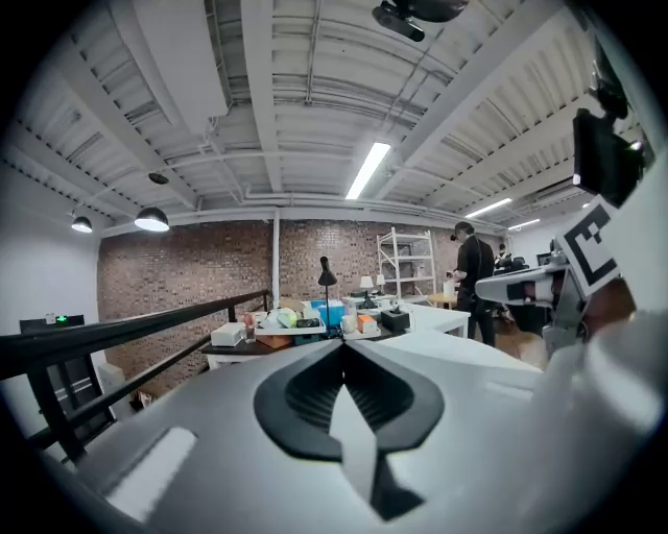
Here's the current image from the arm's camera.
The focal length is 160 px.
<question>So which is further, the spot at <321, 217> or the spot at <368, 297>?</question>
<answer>The spot at <321, 217>.</answer>
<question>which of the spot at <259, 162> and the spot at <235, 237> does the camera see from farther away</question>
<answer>The spot at <235, 237>.</answer>
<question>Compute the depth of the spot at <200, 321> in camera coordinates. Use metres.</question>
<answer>2.41 m.</answer>
